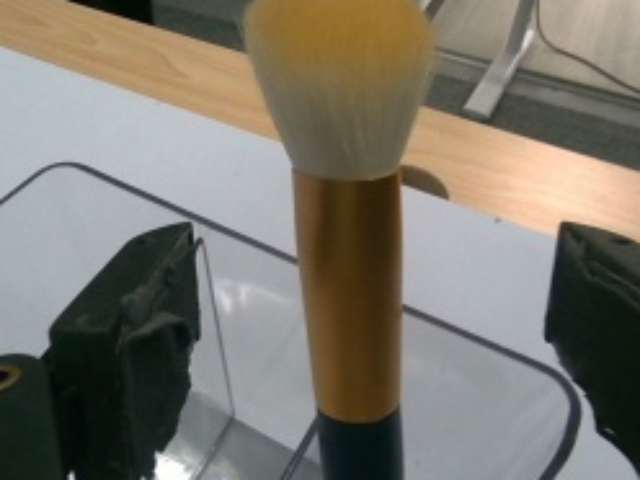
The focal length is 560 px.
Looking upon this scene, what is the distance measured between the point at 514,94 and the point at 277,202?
141.9 centimetres

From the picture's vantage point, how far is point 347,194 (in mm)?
88

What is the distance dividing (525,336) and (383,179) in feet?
0.551

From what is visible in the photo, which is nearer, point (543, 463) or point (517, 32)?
point (543, 463)

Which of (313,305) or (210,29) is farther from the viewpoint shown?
(210,29)

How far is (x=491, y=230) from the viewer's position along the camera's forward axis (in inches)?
10.60

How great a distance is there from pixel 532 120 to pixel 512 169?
124.1 cm

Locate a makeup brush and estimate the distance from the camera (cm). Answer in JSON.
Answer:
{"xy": [349, 303], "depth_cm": 9.5}

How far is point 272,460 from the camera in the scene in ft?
0.622

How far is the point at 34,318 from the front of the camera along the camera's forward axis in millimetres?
145

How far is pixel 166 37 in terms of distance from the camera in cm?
41.9

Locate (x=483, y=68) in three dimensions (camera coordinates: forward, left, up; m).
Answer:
(1.632, -0.479, 0.502)

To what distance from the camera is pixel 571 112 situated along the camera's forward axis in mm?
1487

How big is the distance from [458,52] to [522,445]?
172.4 cm

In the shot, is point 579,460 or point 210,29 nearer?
point 579,460

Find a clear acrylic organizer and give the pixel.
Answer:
(21, 230)

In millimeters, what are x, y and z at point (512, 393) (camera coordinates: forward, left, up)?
(111, -38, -30)

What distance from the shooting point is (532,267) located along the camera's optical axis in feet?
0.838

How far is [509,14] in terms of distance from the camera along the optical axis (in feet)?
6.140
